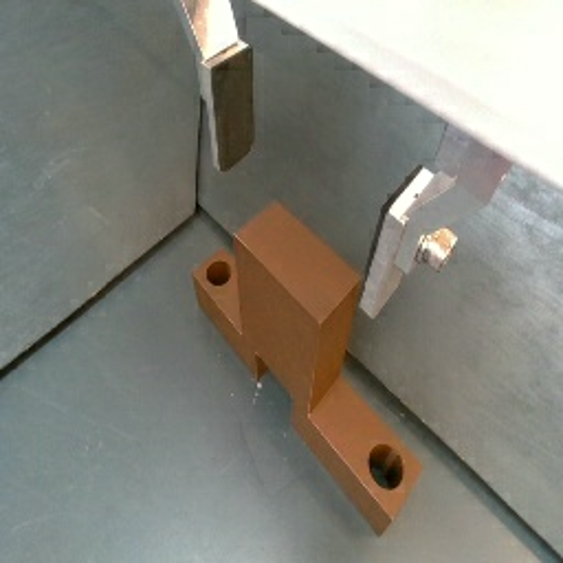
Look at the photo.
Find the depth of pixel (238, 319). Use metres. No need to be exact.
0.24 m
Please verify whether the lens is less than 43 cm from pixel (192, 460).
Yes
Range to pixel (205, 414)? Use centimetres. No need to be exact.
24 cm
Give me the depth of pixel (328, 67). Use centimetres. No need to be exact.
26 cm
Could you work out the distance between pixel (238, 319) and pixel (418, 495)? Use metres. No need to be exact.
0.14 m
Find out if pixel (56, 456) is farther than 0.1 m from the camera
Yes
